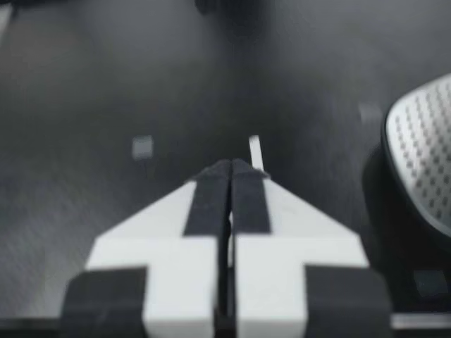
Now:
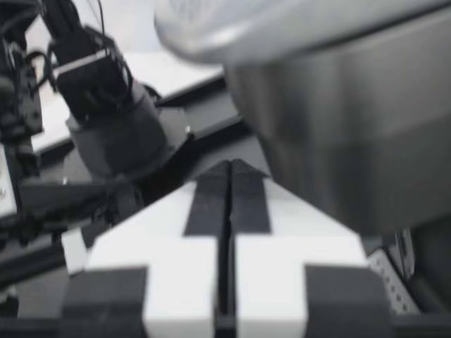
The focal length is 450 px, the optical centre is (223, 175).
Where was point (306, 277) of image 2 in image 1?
on the gripper
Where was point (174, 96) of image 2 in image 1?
out of view
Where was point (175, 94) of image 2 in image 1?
out of view
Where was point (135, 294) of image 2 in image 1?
on the gripper
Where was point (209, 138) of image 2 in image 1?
out of view
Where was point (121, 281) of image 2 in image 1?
on the gripper
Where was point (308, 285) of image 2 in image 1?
on the gripper
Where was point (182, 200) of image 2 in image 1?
on the gripper
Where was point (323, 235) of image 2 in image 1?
on the gripper
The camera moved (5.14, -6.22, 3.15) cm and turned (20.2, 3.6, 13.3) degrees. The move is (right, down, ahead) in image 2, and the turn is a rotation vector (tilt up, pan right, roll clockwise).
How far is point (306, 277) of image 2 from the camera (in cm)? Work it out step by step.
In image 1: it moves with the camera, so can't triangulate
Depth: about 6.3 cm
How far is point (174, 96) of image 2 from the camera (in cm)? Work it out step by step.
In image 1: out of view, so can't triangulate
Depth: about 78.8 cm
